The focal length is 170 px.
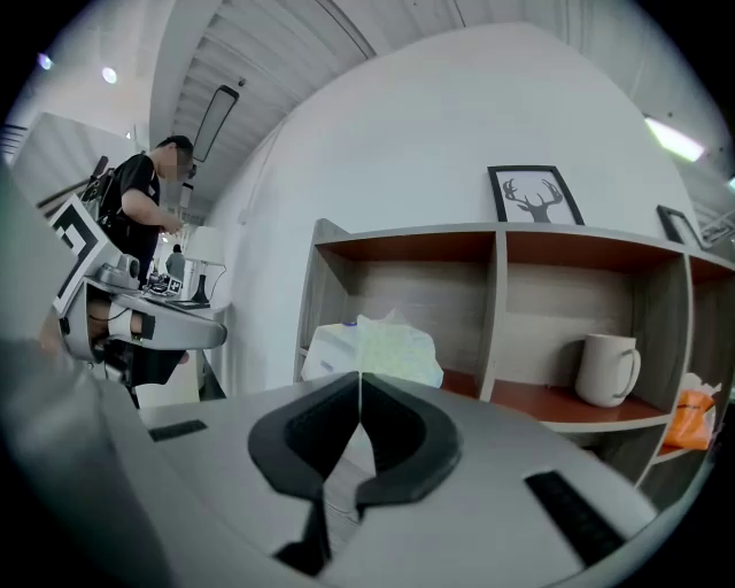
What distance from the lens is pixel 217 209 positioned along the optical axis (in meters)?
2.022

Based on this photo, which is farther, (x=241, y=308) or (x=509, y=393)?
(x=241, y=308)

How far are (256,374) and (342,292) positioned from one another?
2.050 feet

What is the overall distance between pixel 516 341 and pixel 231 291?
4.399 feet

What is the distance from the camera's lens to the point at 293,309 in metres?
0.547

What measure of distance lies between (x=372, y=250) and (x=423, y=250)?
9.5cm

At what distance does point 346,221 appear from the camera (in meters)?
0.471

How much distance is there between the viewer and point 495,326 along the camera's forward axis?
0.512ft

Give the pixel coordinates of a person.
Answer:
(145, 200)

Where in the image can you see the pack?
[374, 349]

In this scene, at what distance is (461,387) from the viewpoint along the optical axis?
214 mm

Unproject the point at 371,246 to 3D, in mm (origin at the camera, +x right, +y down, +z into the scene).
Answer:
(9, -76, 297)

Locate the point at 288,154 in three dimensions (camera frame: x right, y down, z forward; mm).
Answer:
(-464, -811, 832)

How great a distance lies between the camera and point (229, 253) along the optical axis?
1.123 metres

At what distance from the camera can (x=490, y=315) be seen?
18.9 cm

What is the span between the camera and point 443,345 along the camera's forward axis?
29.8cm

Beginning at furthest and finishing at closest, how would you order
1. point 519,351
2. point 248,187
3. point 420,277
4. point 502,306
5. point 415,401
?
1. point 248,187
2. point 420,277
3. point 519,351
4. point 502,306
5. point 415,401

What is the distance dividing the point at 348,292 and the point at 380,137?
512 millimetres

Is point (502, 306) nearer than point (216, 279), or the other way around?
point (502, 306)
